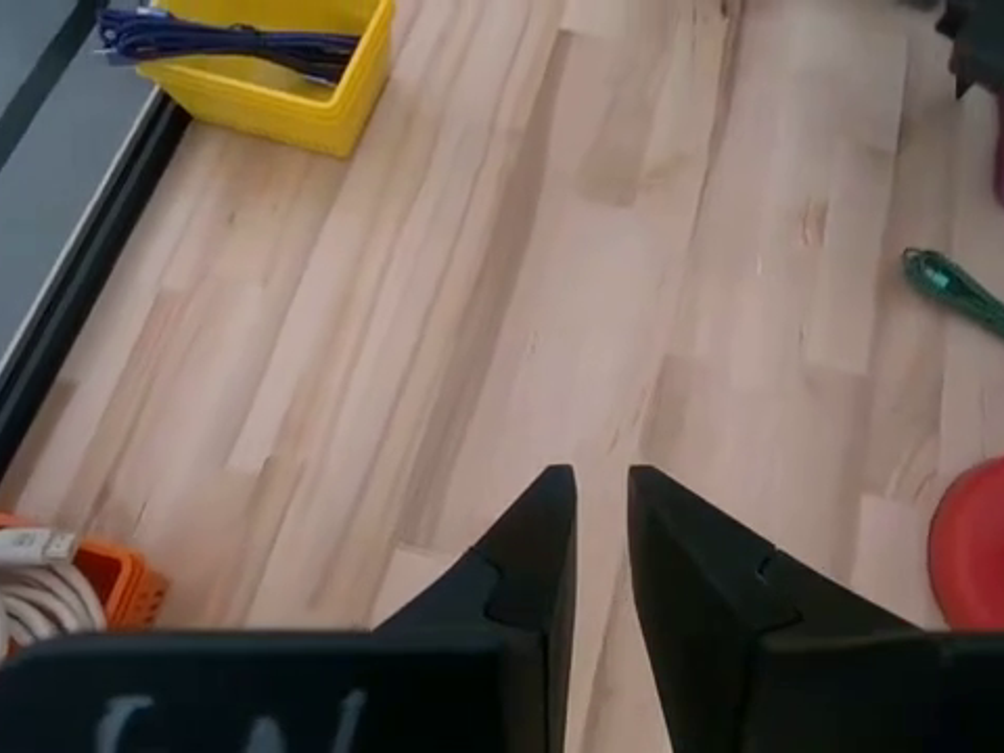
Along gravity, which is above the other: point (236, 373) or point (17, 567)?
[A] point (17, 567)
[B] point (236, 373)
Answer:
[A]
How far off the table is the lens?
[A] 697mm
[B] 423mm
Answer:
[B]
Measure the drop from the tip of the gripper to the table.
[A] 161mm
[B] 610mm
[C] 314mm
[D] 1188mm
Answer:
[C]
